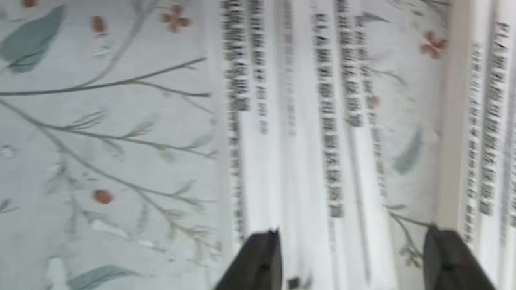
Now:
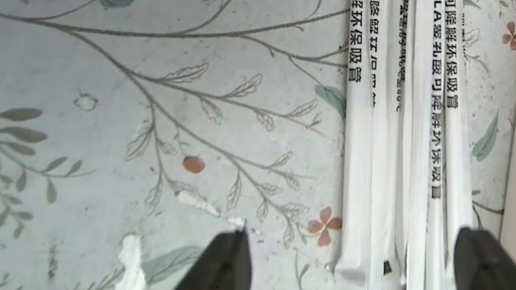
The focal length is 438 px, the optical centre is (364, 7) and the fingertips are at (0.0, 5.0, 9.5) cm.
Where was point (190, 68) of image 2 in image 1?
[91, 115]
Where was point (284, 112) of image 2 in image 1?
[182, 145]
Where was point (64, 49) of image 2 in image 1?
out of view
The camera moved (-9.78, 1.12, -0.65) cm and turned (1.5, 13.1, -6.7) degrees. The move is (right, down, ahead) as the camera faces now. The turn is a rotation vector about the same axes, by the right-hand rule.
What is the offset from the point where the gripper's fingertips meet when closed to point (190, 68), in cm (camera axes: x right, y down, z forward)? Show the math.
In image 1: (91, 115)
Lens distortion: small
With the camera's turn undone = (91, 115) rotated by (-1.5, -13.1, 6.7) degrees = (-92, 105)
Parallax in x = -92 - 190 = -282 px
Pixels from centre = -92 - 364 = -456 px
Depth = (focal length * move right - pixels from centre * move ahead) / parallax = (438 * (-9.78) - (-456) * (-0.65)) / (-282) = (-4283.64 - 296.4) / (-282) = -4580.04 / (-282) = 16.2 cm
Right of the camera ~ -6.4 cm
Down from the camera ~ 2.1 cm
From the fingertips = (right, down, depth) - fingertips = (-6.4, 2.1, 16.2) - (0.0, 5.0, 9.5) = (-6.4, -2.9, 6.7) cm
If I closed now, would that point be between the fingertips? no
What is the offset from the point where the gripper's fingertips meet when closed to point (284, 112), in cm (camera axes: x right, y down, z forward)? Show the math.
In image 1: (182, 145)
Lens distortion: small
With the camera's turn undone = (182, 145) rotated by (-1.5, -13.1, 6.7) degrees = (28, 146)
Parallax in x = 28 - 284 = -256 px
Pixels from centre = 28 - 364 = -336 px
Depth = (focal length * move right - pixels from centre * move ahead) / parallax = (438 * (-9.78) - (-336) * (-0.65)) / (-256) = (-4283.64 - 218.4) / (-256) = -4502.04 / (-256) = 17.6 cm
Right of the camera ~ -3.2 cm
Down from the camera ~ 4.0 cm
From the fingertips = (right, down, depth) - fingertips = (-3.2, 4.0, 17.6) - (0.0, 5.0, 9.5) = (-3.2, -1.0, 8.1) cm
If I closed now, would that point be between the fingertips? no
